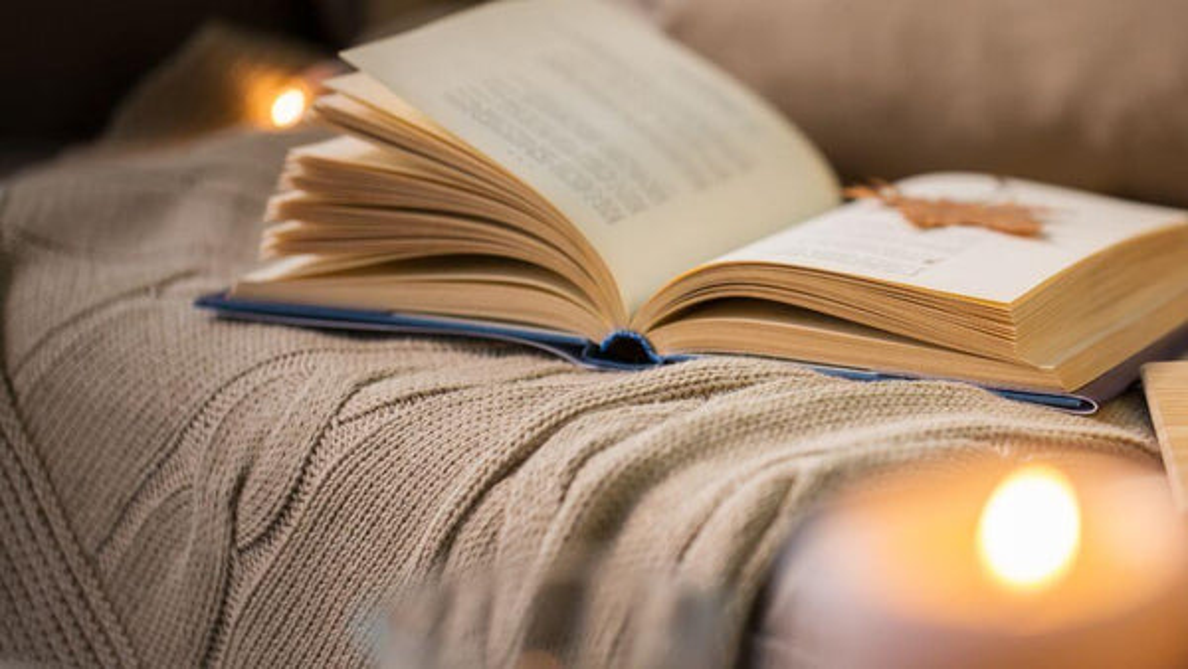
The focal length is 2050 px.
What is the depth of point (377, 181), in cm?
60.0
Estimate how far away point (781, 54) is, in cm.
75.7
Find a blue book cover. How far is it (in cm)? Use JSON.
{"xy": [632, 349], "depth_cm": 57.5}
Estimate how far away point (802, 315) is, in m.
0.563
